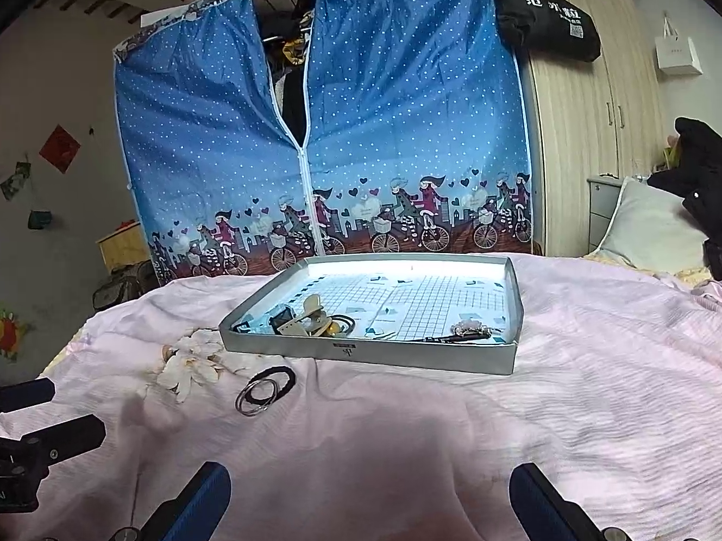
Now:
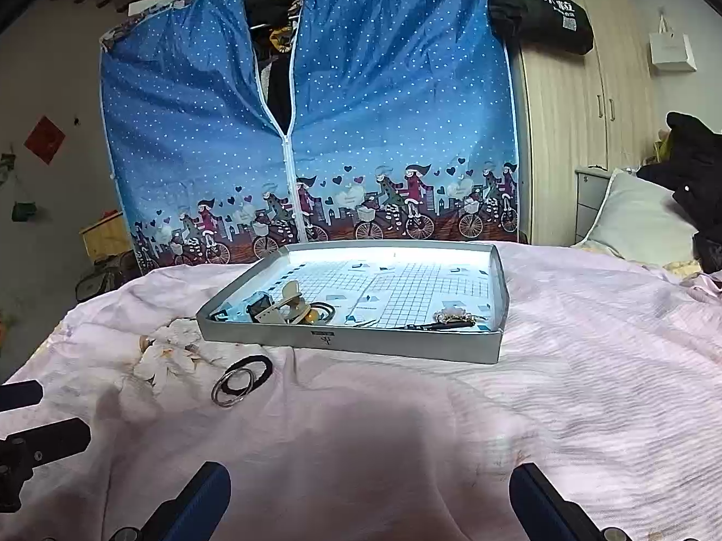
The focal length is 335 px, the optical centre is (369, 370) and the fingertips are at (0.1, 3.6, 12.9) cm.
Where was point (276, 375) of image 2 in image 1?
[299, 385]
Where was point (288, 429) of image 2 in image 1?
[311, 437]
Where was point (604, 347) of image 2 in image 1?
[615, 357]
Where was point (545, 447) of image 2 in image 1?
[556, 454]
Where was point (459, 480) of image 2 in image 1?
[476, 486]
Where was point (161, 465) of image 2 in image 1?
[187, 471]
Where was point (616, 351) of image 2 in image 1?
[626, 361]
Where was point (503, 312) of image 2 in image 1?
[518, 324]
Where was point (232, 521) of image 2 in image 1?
[255, 524]
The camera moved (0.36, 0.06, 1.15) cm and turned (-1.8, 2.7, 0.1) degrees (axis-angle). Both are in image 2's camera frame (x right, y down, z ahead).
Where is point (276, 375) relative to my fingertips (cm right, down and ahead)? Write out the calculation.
Same point in image 1: (299, 385)
Lens distortion: small
With the camera's turn undone = (299, 385) rotated by (1.8, -2.7, -0.1) degrees = (282, 375)
Parallax in x = 282 - 276 = 6 px, too small to triangulate
Depth by eye ~ 30.2 cm
Right of the camera ~ -8.6 cm
Down from the camera ~ 0.4 cm
Offset = (right, down, depth) - fingertips = (-8.6, 0.4, 30.2) - (0.1, 3.6, 12.9) = (-8.7, -3.2, 17.3) cm
If I closed now, would that point be between the fingertips? no
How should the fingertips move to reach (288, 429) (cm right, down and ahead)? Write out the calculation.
Same point in image 1: (311, 437)
Lens distortion: small
With the camera's turn undone = (311, 437) rotated by (1.8, -2.7, -0.1) degrees = (295, 427)
Parallax in x = 295 - 288 = 7 px, too small to triangulate
Depth by eye ~ 24.7 cm
Right of the camera ~ -6.2 cm
Down from the camera ~ 4.5 cm
Offset = (right, down, depth) - fingertips = (-6.2, 4.5, 24.7) - (0.1, 3.6, 12.9) = (-6.3, 0.9, 11.8) cm
If I closed now, would that point be between the fingertips? no
